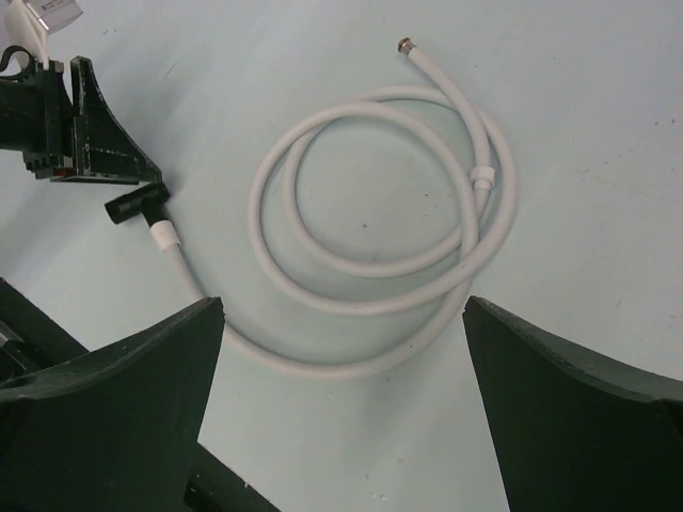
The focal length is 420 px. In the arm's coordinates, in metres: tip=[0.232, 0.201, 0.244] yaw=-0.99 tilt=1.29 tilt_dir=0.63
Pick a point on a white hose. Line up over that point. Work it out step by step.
White hose: at (449, 287)
Going straight down, the gripper lands at: (395, 380)
Error right in the image ≈ 0.050 m
Error up in the image ≈ 0.069 m
Image right, in the arm's axes = (cos(yaw), sin(yaw)) = (cos(-0.99), sin(-0.99)) = (0.549, -0.836)
Image up, in the arm's axes = (-sin(yaw), cos(yaw)) = (0.836, 0.549)
Move = error right · image right + error up · image up = 0.050 · (0.549, -0.836) + 0.069 · (0.836, 0.549) = (0.085, -0.004) m
Target = tip + move = (0.232, 0.201) + (0.085, -0.004) = (0.317, 0.197) m
Length of the move = √(0.085² + (-0.004)²) = 0.085 m
Lined up before moving (within 0.02 m)? 0.085 ≥ 0.02, so no
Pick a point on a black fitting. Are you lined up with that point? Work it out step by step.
Black fitting: at (147, 200)
Going straight down, the gripper lands at: (395, 380)
Error right in the image ≈ -0.245 m
Error up in the image ≈ 0.183 m
Image right, in the arm's axes = (cos(yaw), sin(yaw)) = (cos(-0.99), sin(-0.99)) = (0.549, -0.836)
Image up, in the arm's axes = (-sin(yaw), cos(yaw)) = (0.836, 0.549)
Move = error right · image right + error up · image up = -0.245 · (0.549, -0.836) + 0.183 · (0.836, 0.549) = (0.018, 0.305) m
Target = tip + move = (0.232, 0.201) + (0.018, 0.305) = (0.250, 0.506) m
Length of the move = √(0.018² + 0.305²) = 0.306 m
Lined up (within 0.02 m)? 0.306 ≥ 0.02, so no
